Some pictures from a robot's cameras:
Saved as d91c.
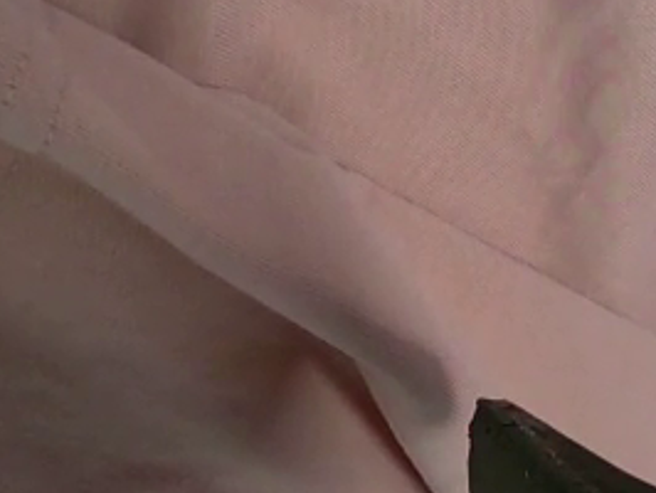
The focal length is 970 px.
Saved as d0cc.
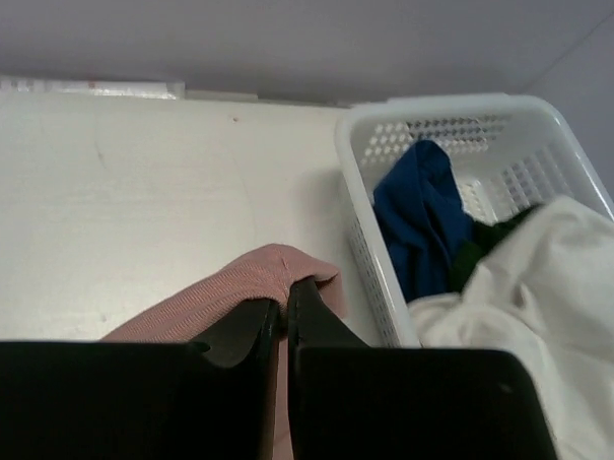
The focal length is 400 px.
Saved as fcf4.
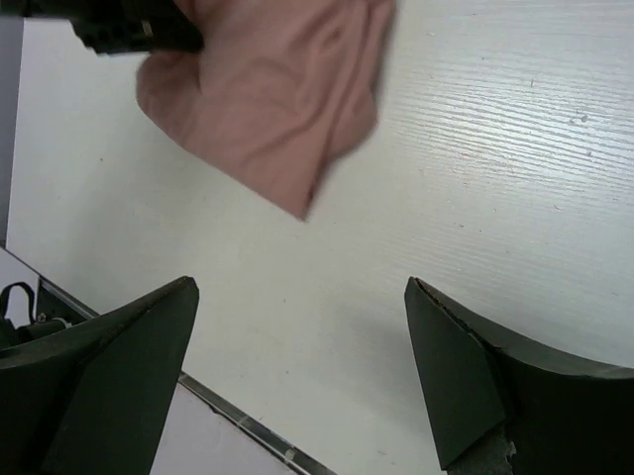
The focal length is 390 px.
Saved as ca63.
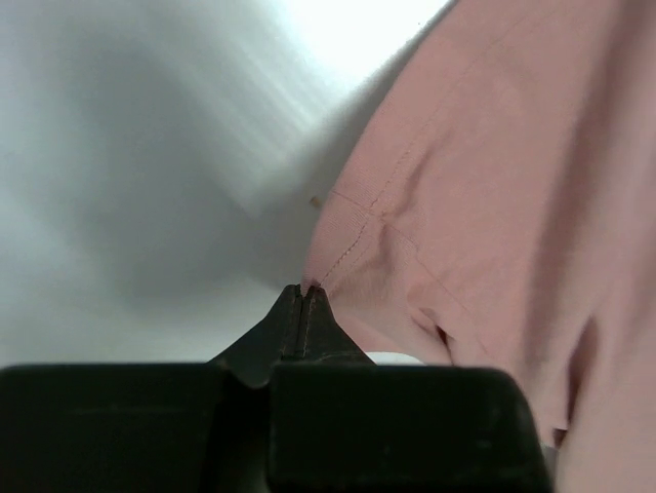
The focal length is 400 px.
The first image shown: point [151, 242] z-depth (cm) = 16.2
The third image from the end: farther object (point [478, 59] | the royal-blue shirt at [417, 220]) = point [478, 59]
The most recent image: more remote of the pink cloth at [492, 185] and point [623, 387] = point [623, 387]
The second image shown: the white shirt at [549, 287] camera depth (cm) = 26.1
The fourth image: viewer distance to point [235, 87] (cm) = 13.2
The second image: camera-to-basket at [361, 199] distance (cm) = 29.3
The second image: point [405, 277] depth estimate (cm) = 31.6
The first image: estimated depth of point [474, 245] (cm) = 19.7
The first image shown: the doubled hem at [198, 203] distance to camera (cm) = 14.6
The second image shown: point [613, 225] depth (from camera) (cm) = 26.6
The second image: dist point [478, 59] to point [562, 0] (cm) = 8.8
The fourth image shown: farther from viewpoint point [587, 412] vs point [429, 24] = point [587, 412]
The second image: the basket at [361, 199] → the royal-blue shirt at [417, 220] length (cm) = 5.9
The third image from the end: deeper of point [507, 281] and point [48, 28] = point [48, 28]
